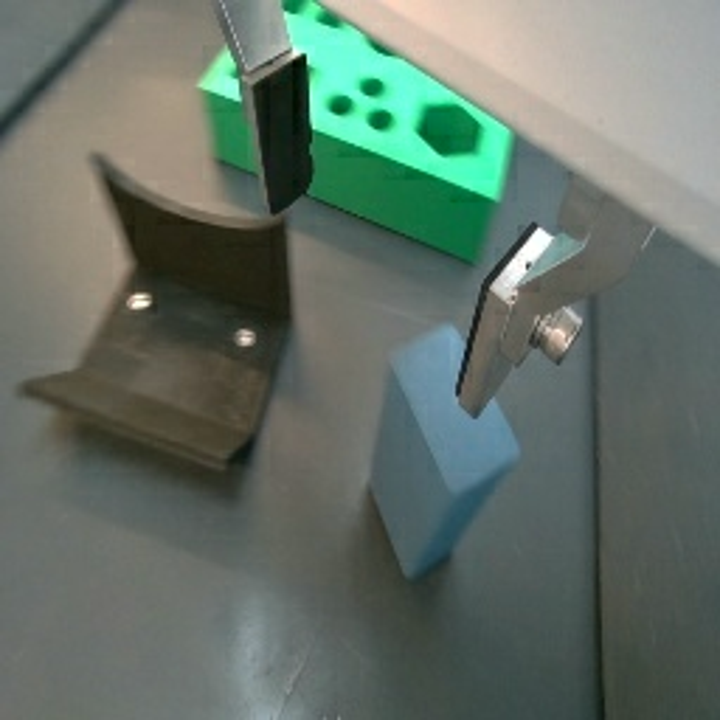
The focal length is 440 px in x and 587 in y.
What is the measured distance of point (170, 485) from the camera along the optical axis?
254mm

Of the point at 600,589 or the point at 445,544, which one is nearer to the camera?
the point at 445,544

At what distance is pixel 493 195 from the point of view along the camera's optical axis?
0.985 feet

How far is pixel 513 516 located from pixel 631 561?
0.200ft

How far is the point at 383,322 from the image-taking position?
1.022 ft

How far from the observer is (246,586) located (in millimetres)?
234

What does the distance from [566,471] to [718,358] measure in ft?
0.305

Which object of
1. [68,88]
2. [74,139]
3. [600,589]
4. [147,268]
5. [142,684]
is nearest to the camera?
[142,684]

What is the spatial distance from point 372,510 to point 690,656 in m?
0.157

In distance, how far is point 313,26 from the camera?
375 millimetres

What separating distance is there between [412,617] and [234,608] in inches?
3.68

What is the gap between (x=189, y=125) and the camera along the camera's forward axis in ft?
1.277

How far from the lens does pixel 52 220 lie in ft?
1.091

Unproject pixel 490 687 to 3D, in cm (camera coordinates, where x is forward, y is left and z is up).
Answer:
(22.1, -7.0, -12.5)

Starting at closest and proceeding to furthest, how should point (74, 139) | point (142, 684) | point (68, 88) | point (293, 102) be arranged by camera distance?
point (293, 102), point (142, 684), point (74, 139), point (68, 88)

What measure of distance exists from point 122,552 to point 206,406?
0.075 m

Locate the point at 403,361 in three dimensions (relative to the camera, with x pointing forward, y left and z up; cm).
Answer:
(17.8, -2.1, 0.0)

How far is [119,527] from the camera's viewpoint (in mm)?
242

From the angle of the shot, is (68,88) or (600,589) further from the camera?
(68,88)

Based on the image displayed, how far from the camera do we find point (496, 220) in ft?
1.184

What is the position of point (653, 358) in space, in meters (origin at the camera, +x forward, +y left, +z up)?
(0.270, -0.187, 0.001)

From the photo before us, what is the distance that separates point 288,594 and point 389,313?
0.157m
